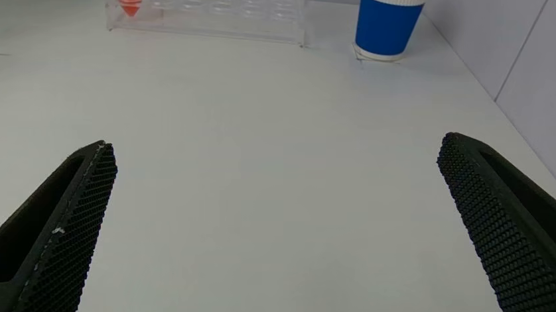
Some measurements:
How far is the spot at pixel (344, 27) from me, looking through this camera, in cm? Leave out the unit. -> 59.5
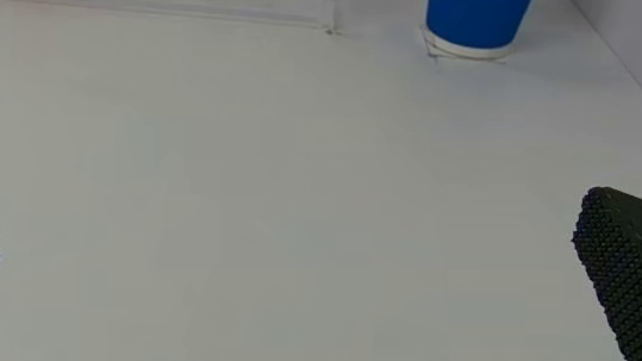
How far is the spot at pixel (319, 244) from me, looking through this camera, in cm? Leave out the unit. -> 34.4
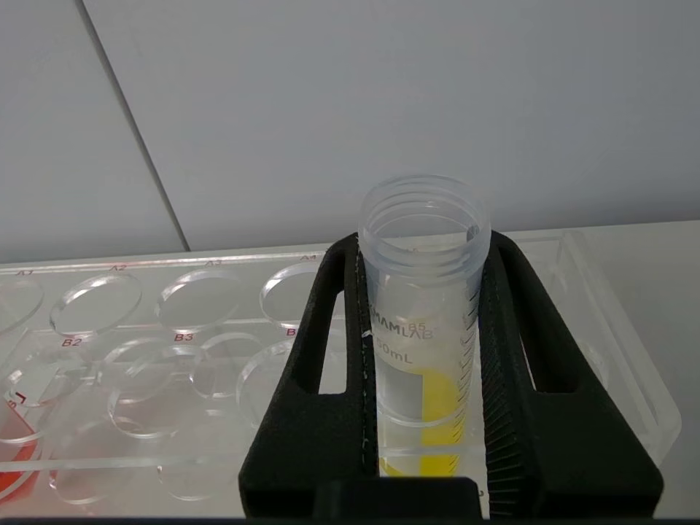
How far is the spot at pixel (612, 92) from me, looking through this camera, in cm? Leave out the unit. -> 24.8
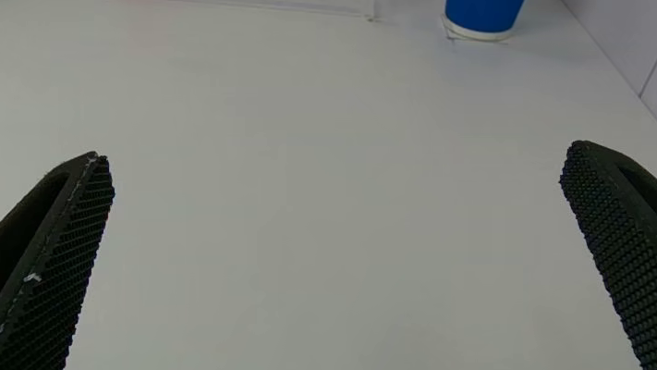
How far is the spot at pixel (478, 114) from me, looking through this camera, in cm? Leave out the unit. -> 42.0
